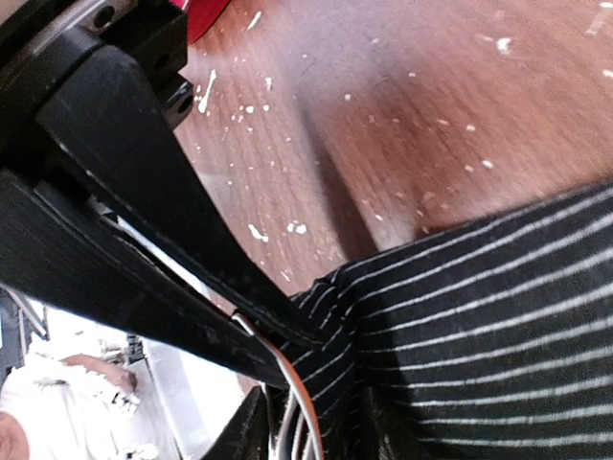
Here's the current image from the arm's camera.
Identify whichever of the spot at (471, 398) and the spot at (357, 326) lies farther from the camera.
the spot at (357, 326)

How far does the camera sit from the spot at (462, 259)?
7.0cm

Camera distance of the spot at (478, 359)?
6.4cm

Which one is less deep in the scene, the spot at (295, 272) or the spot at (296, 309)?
the spot at (296, 309)

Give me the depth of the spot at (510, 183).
6.2cm

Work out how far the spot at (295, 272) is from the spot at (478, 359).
8.0cm

